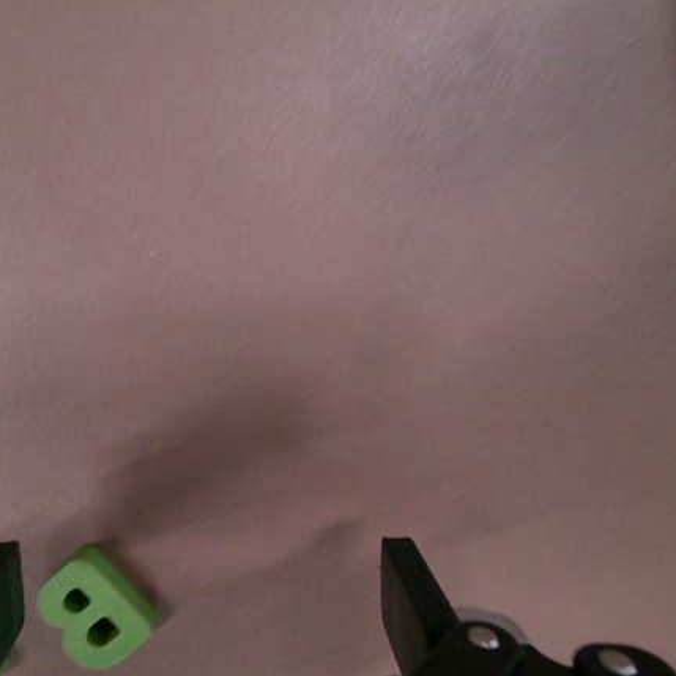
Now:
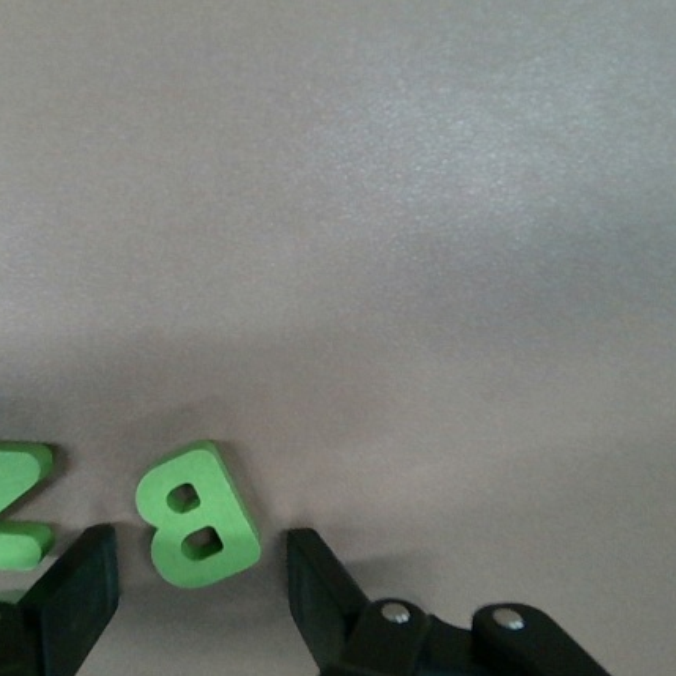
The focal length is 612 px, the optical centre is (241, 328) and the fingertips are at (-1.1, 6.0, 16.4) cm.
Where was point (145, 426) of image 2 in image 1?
[43, 552]
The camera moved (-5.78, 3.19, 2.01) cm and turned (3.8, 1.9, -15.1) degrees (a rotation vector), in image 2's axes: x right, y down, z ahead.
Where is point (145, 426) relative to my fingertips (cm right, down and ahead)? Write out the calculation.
Match in image 1: (43, 552)
Lens distortion: small
Corrected for the turn = (43, 552) rotated by (-3.8, -1.9, 15.1) degrees = (-44, 537)
Disparity in x = -44 - 145 = -189 px
Pixels from centre = -44 - 241 = -285 px
Depth = (focal length * move right - pixels from centre * move ahead) / disparity = (612 * (-5.78) - (-285) * 2.01) / (-189) = (-3537.36 - (-572.85)) / (-189) = -2964.51 / (-189) = 15.7 cm
Right of the camera = (x - centre x) * depth / focal length = (145 - 241) * 15.7 / 612 = -2.5 cm
Down from the camera = (y - centre y) * depth / focal length = (426 - 328) * 15.7 / 612 = 2.5 cm
From the fingertips = (right, down, depth) - fingertips = (-2.5, 2.5, 15.7) - (-1.1, 6.0, 16.4) = (-1.4, -3.5, -0.7) cm
Would closing now pinch that exact spot? no
